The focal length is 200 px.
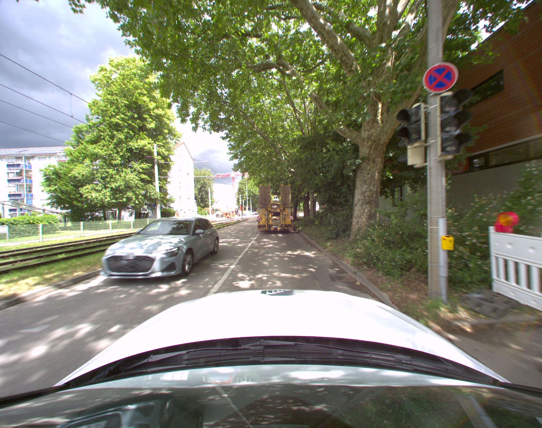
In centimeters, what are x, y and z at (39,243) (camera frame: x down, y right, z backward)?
(175, -1341, -1154)

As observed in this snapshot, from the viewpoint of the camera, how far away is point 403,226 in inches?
180

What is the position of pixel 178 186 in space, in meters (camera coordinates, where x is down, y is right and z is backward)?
(-5.32, -19.77, -41.59)

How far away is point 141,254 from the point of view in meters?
4.87

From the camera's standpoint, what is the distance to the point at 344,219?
8039 millimetres

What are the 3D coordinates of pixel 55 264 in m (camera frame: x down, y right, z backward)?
(1.62, -6.95, -6.41)

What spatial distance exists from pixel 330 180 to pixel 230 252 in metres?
4.82

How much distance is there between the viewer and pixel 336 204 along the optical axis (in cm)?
987

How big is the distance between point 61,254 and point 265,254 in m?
8.56

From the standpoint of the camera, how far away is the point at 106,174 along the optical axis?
19281mm

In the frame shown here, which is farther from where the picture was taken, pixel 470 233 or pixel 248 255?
pixel 248 255

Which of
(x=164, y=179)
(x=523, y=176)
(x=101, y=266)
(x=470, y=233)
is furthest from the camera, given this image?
(x=164, y=179)

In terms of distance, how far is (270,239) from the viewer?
11343 mm

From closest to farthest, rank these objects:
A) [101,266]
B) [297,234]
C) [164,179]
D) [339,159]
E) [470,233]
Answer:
[470,233] → [101,266] → [339,159] → [297,234] → [164,179]

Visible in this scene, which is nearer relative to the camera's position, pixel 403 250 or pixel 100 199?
pixel 403 250

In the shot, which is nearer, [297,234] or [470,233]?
[470,233]

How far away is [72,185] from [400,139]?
25991 millimetres

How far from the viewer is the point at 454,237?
148 inches

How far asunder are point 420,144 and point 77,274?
24.3ft

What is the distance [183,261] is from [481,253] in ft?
19.6

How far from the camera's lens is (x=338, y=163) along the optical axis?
23.5ft

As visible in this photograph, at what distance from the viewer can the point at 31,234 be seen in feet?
52.6

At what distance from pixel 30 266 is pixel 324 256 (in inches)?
369
